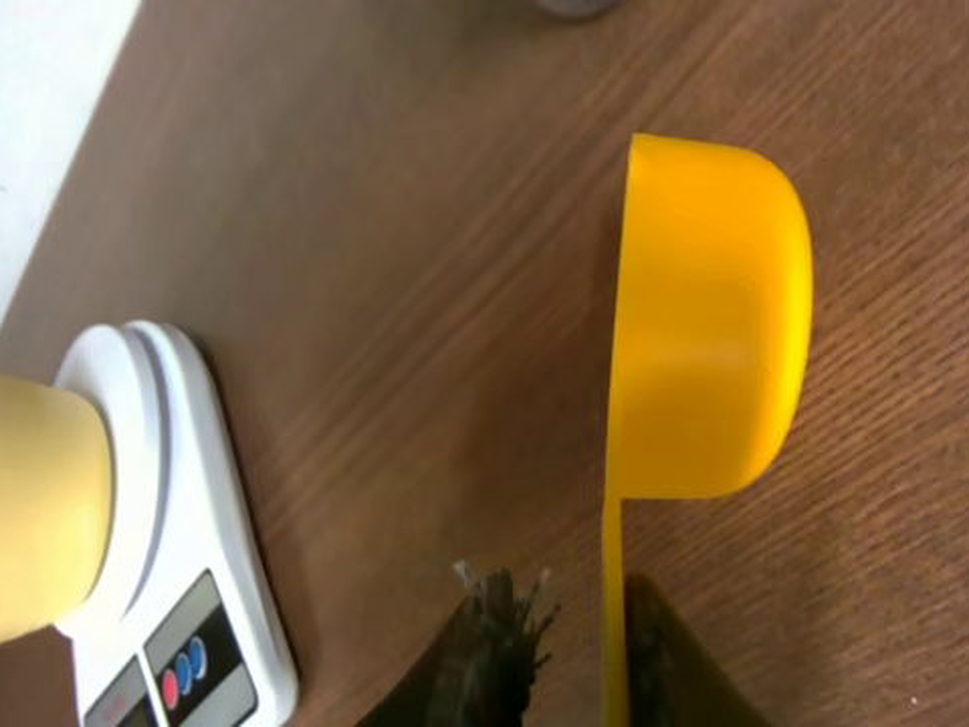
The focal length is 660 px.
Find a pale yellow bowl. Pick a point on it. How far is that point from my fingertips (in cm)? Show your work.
Where the fingertips would meet: pixel (570, 603), depth ≈ 9.5 cm
Pale yellow bowl: pixel (19, 433), depth ≈ 24.3 cm
Ahead = object depth - fingertip depth = 24.3 - 9.5 = 14.8 cm
Right of the fingertips ≈ -20.7 cm
Down from the fingertips ≈ -0.8 cm
Distance = √(ahead² + right² + down²) = √(14.8² + (-20.7)² + (-0.8)²) = 25.5 cm
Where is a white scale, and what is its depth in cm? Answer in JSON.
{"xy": [176, 635], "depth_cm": 25.5}
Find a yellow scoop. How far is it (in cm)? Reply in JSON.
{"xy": [713, 271], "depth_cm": 10.4}
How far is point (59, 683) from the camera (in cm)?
38.9
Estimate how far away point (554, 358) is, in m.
0.18
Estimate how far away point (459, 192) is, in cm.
21.5
